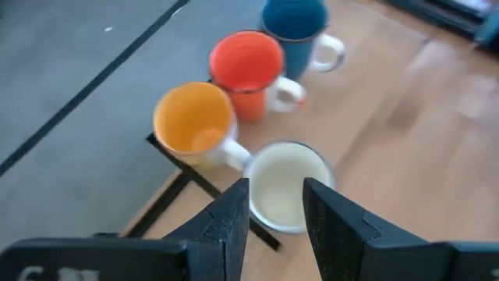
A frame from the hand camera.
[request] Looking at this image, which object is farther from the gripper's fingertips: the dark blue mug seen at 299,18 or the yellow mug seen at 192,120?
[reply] The dark blue mug
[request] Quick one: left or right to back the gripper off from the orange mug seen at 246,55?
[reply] Right
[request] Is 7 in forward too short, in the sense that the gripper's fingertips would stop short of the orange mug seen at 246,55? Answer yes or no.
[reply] Yes
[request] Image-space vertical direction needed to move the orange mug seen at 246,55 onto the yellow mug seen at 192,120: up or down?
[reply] Down
